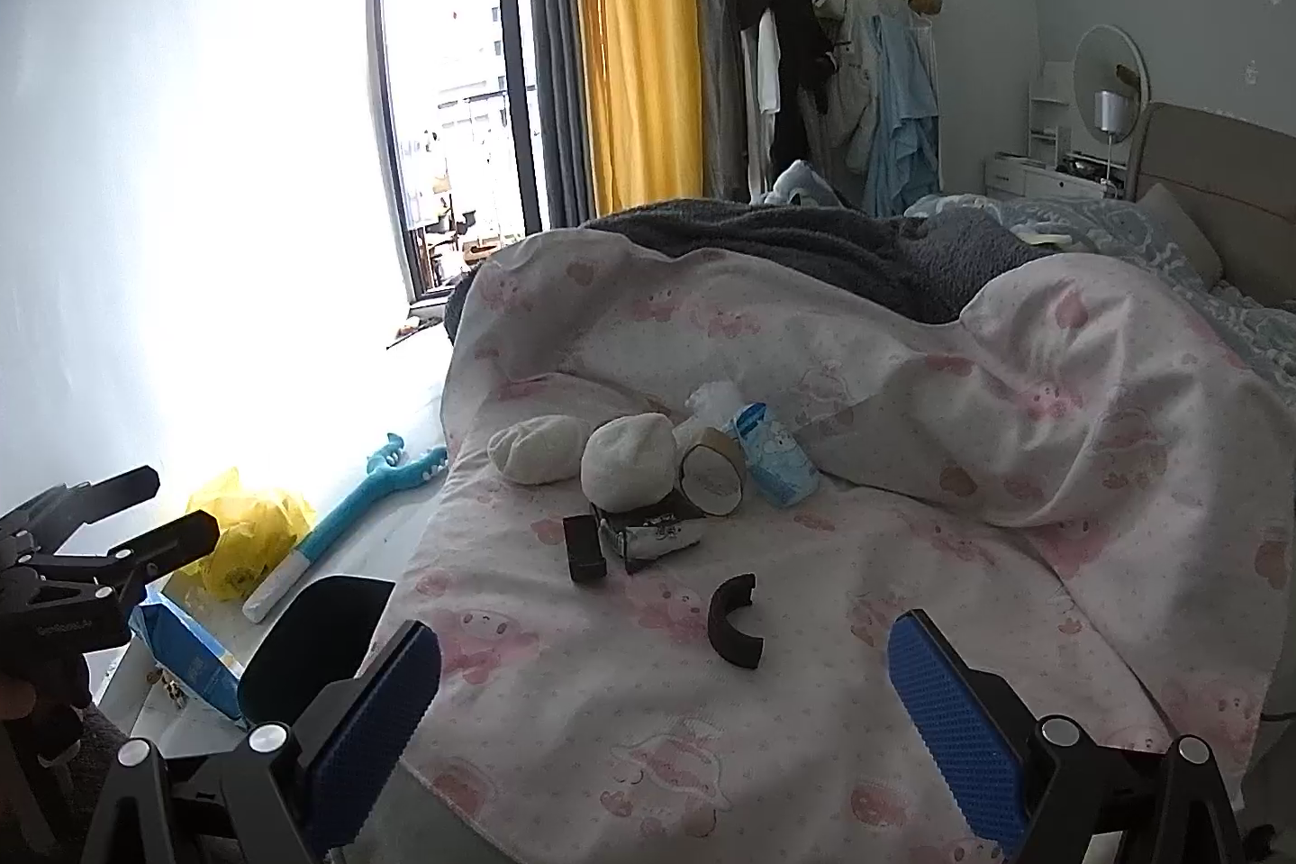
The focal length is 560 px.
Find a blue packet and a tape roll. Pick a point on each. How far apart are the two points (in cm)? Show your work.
Blue packet: pixel (777, 456), depth ≈ 39.0 cm
Tape roll: pixel (714, 474), depth ≈ 35.8 cm
Gap in the image plane ≈ 5.0 cm
Depth gap = 39.0 - 35.8 = 3.2 cm
Distance = sqrt(gap in the image plane^2 + depth gap^2) = sqrt(5.0^2 + 3.2^2) = 5.9 cm
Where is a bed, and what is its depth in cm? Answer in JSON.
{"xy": [845, 753], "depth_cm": 20.9}
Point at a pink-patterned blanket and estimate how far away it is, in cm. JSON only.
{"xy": [980, 483], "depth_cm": 34.0}
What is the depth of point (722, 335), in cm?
45.6
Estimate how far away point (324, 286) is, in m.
1.557
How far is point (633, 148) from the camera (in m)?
1.806
